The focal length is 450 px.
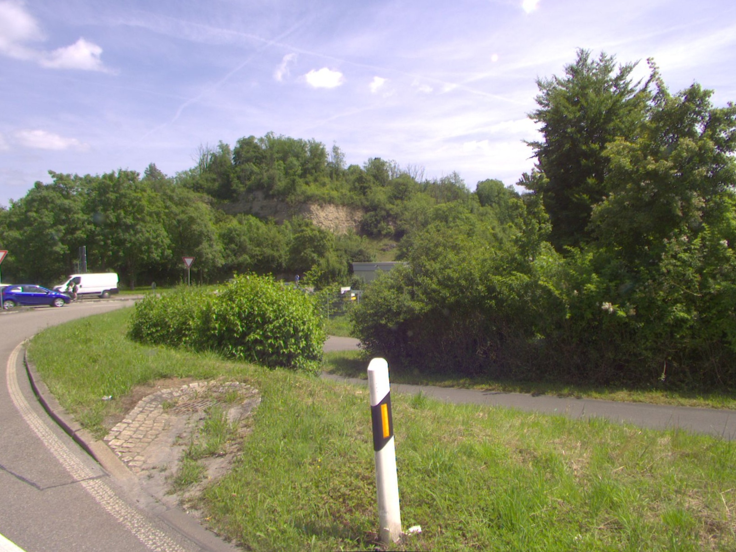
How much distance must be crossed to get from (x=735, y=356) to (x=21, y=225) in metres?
58.6

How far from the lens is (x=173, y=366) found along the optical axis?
6.58m

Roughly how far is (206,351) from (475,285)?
746 centimetres

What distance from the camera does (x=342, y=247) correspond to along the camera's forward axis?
260ft

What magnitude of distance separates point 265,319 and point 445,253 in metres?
7.76

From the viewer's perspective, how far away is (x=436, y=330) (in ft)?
45.0

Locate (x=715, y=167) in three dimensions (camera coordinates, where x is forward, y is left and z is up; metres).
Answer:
(10.99, -8.58, 2.57)

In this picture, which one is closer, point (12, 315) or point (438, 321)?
point (438, 321)

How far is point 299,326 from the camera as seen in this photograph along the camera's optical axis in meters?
8.07

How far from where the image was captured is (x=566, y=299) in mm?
10749

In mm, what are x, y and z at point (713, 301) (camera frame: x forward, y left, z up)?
(9654, -7529, -550)

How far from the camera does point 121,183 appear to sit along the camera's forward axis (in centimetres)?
4989

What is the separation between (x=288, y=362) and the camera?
26.7ft

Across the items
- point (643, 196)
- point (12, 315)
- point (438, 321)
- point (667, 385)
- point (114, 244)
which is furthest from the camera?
point (114, 244)

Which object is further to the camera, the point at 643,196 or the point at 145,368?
the point at 643,196

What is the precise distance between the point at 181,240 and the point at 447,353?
50.5m

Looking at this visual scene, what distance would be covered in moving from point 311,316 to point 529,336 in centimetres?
664

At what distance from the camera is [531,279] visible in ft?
38.5

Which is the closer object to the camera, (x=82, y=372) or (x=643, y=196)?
(x=82, y=372)

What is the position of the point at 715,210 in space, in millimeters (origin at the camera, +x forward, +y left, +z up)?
(10753, -8396, 1512)

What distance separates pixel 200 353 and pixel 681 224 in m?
12.1

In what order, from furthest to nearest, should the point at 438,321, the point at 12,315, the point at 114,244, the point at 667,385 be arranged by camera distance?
the point at 114,244 → the point at 12,315 → the point at 438,321 → the point at 667,385

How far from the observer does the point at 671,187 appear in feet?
34.4
